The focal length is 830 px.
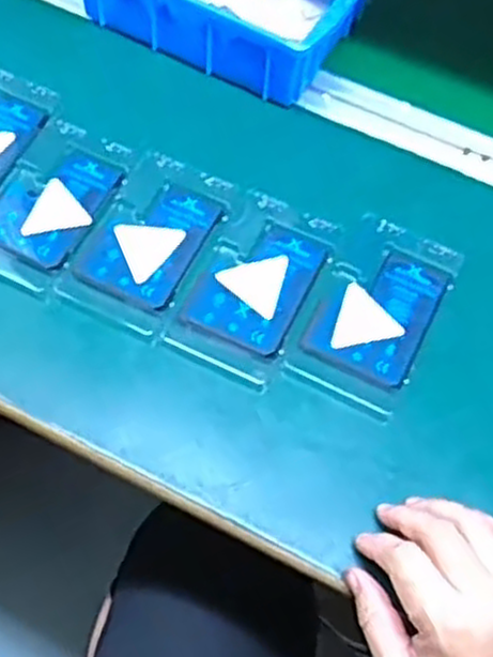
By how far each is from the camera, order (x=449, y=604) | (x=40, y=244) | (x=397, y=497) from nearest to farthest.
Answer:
(x=449, y=604), (x=397, y=497), (x=40, y=244)

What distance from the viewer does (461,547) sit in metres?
0.427

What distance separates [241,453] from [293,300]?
0.343 ft

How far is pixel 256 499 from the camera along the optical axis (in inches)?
18.81

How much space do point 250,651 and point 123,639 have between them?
94 mm

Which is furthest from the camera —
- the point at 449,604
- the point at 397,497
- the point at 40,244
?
the point at 40,244

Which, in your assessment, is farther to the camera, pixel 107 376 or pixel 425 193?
pixel 425 193

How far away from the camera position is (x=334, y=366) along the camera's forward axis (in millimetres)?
513

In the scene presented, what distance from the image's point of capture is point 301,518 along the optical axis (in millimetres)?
477

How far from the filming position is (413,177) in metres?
0.575

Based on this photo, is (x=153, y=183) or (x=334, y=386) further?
(x=153, y=183)

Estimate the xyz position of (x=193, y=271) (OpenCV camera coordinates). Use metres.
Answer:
(-0.035, -0.037, 0.537)

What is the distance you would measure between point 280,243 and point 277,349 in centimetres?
7.6

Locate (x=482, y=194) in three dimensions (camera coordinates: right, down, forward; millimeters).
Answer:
(161, -92, 576)

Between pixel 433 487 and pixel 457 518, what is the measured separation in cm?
5.0

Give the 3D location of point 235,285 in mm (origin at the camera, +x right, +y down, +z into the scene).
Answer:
(-7, -28, 533)

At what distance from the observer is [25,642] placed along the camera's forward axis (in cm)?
109.0

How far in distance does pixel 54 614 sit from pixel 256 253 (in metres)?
0.732

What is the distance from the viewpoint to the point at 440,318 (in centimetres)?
52.7

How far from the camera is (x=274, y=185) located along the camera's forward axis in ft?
1.849

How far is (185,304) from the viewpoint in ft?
1.729

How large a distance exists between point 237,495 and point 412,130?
306mm

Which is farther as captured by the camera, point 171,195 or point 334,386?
point 171,195
